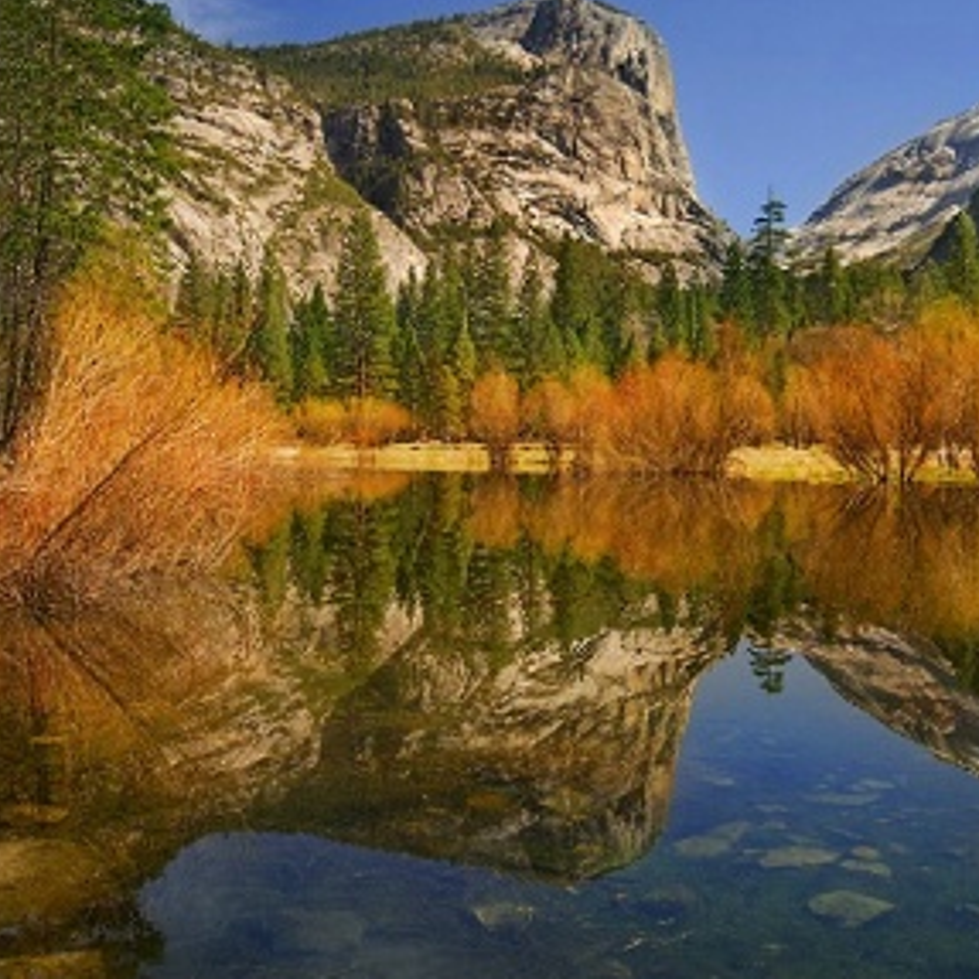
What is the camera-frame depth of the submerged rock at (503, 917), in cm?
564.8
